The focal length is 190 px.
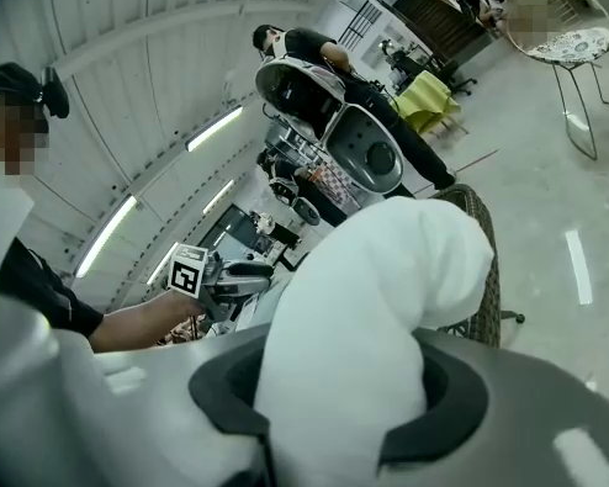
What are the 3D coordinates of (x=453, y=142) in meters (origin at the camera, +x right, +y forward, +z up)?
(1.436, 1.322, 0.997)

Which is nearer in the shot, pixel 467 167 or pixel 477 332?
pixel 477 332

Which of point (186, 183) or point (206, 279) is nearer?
point (206, 279)

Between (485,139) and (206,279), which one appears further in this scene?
(485,139)

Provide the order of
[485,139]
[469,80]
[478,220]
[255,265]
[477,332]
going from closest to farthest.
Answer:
[477,332], [478,220], [255,265], [485,139], [469,80]

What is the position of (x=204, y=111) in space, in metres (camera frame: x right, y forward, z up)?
(-1.698, 2.482, 2.066)

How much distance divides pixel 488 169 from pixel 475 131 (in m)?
0.668

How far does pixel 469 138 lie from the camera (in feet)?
3.707

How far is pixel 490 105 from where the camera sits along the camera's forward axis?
3.291 feet

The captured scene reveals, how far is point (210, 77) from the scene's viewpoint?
1979 mm

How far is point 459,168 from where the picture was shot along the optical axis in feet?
3.614

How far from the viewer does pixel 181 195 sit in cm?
376.7

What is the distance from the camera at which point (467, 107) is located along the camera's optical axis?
1331mm

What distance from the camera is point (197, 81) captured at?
6.175ft

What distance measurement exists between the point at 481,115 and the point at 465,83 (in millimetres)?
1219

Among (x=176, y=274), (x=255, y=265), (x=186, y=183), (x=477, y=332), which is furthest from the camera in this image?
(x=186, y=183)

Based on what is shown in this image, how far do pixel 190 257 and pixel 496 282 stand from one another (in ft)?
1.570

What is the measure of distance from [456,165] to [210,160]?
4.488 metres

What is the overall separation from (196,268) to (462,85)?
3.534m

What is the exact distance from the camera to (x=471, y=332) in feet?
0.428

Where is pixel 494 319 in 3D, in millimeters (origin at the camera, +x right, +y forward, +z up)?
(204, 135, -91)

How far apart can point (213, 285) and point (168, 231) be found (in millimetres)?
4746

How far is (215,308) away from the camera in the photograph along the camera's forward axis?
1.159ft
